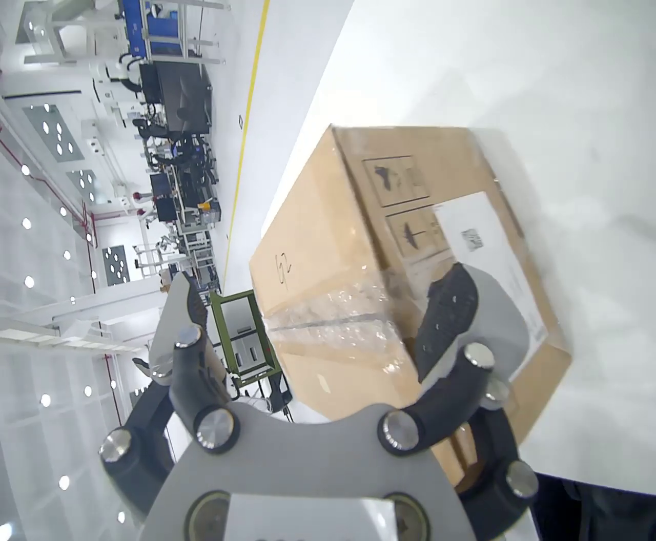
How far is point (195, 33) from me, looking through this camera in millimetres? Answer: roughly 3269 mm
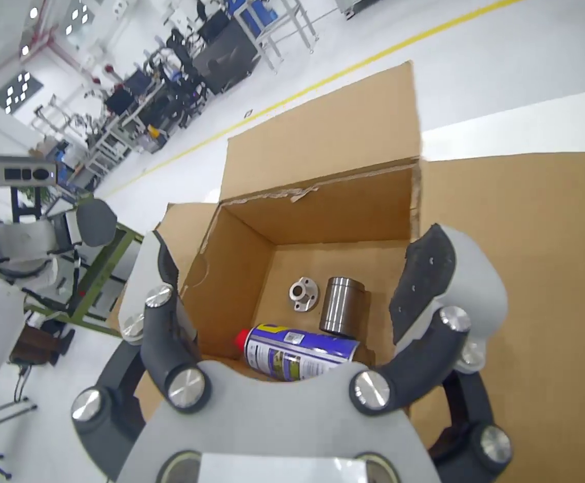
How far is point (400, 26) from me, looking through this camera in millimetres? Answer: roughly 1842 mm
